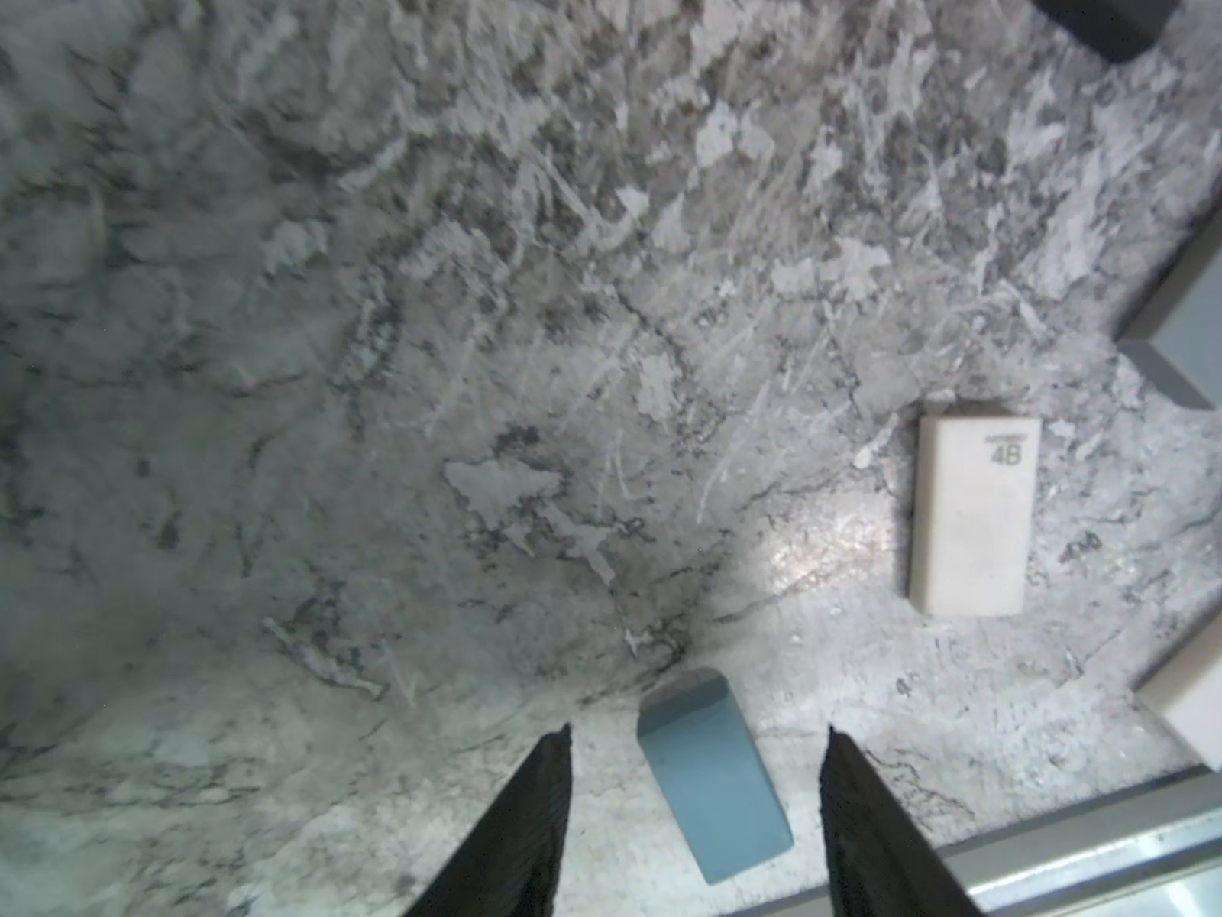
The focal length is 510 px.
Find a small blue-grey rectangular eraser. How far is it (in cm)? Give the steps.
Position in the image: (712, 782)
Opposite edges: (664, 796), (759, 752)
Apparent size = √((759 - 664)² + (796 - 752)²) = 105 px
Real size ≈ 2.5 cm
Distance = focal length × real size / apparent size = 510 × 2.5 / 105 = 12.1 cm
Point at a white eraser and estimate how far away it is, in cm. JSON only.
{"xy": [972, 515], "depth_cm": 11.6}
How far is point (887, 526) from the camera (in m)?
0.125
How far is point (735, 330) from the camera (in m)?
0.115
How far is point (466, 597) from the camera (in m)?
0.122
